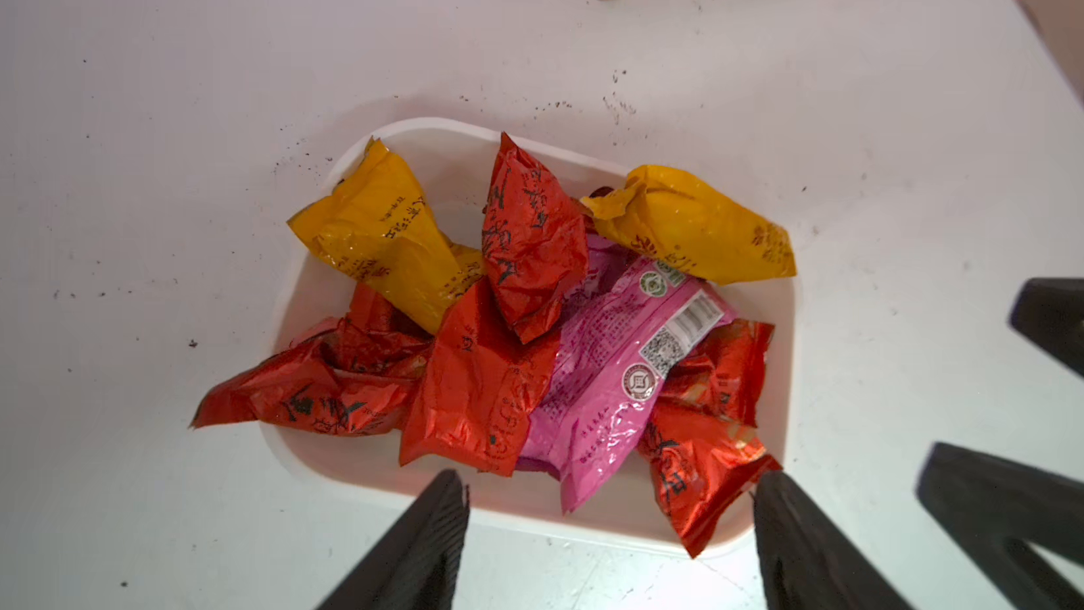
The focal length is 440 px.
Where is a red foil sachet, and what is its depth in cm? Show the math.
Pixel: (534, 247)
Endpoints: (482, 238), (586, 238)
Apparent span = 586 − 482 = 104 px
Real span ≈ 4.6 cm
Depth = focal length × real span ÷ apparent span = 440 × 4.6 ÷ 104 = 19.5 cm
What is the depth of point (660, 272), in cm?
22.3
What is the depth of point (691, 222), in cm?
19.2
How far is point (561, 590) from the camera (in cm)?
24.0
